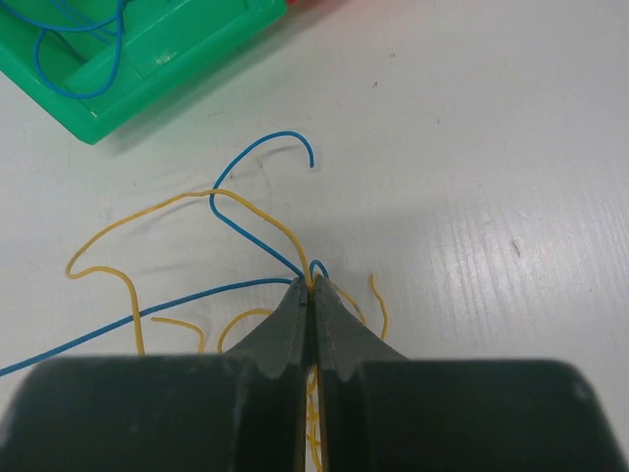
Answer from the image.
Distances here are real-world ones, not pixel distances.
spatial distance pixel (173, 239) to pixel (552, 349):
0.189 m
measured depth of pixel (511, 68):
0.175 m
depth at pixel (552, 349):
0.161 m
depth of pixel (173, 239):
0.206 m
